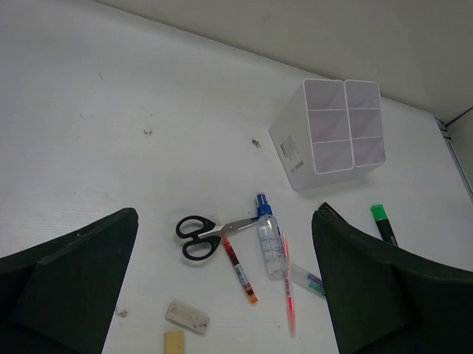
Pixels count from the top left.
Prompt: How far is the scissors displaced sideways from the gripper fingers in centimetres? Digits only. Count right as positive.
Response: -2.7

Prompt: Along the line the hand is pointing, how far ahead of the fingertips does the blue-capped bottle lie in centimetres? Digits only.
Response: 14.7

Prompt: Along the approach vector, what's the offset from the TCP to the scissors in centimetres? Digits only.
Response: 13.2

